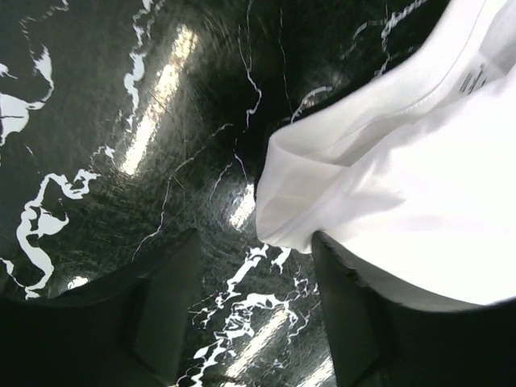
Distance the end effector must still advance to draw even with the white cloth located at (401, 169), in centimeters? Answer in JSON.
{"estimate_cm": 2.6}
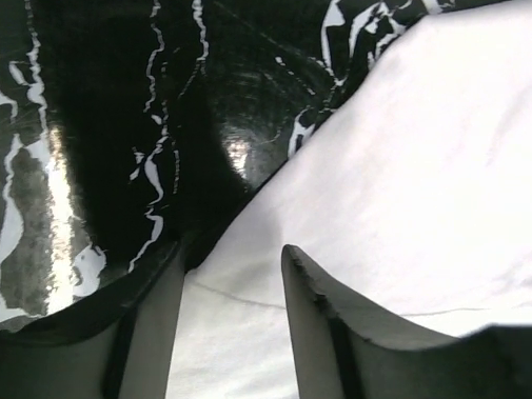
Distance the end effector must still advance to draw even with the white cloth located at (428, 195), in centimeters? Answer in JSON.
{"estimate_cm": 3.1}
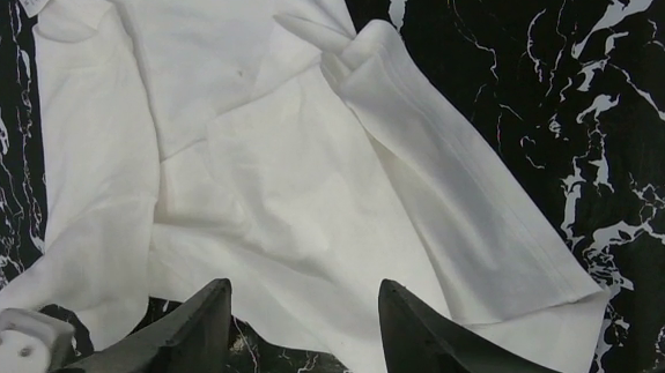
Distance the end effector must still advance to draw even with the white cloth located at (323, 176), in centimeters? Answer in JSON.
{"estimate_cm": 14.3}
